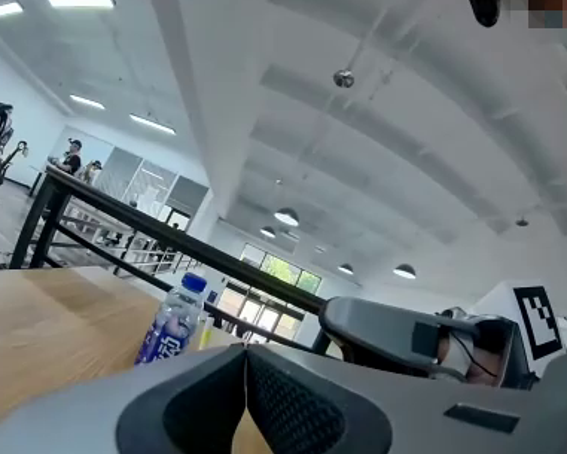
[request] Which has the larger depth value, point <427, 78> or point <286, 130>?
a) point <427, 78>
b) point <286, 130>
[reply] b
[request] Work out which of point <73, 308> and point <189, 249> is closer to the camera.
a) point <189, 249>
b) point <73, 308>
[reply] b
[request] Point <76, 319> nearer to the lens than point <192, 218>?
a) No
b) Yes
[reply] b
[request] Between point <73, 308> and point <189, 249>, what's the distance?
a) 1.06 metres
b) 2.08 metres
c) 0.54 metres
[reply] c
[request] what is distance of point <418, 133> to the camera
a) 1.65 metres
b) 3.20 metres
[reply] b
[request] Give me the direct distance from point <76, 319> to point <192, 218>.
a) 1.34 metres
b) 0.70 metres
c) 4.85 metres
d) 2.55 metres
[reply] c
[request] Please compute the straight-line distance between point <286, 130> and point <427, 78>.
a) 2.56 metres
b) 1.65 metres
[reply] a
